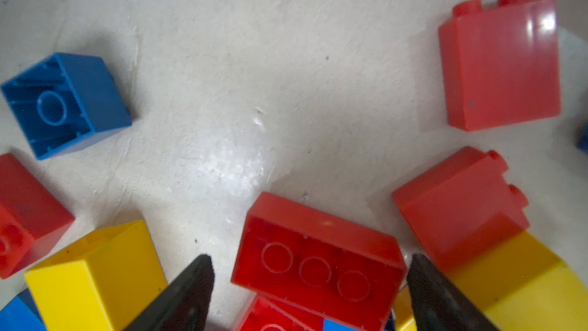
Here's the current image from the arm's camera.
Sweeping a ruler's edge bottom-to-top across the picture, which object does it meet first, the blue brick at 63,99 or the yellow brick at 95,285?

the yellow brick

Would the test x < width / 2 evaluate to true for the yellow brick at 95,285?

yes

